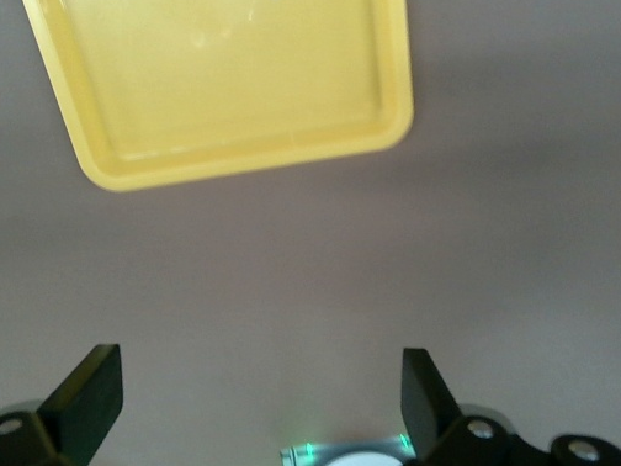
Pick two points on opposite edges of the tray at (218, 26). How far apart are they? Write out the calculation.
True size ~ 33.5 cm
Edge pixels: (38, 43), (406, 16)
Size in the image = sqrt((406 - 38)**2 + (43 - 16)**2) = 369 px
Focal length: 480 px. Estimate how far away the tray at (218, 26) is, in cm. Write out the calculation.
Depth = focal length * true size / size in the image = 480 * 33.5 / 369 = 43.6 cm
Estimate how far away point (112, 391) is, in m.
0.14
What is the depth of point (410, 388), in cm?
13.6
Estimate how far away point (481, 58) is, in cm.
47.5
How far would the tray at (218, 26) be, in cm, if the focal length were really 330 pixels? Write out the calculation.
Depth = focal length * true size / size in the image = 330 * 33.5 / 369 = 30.0 cm
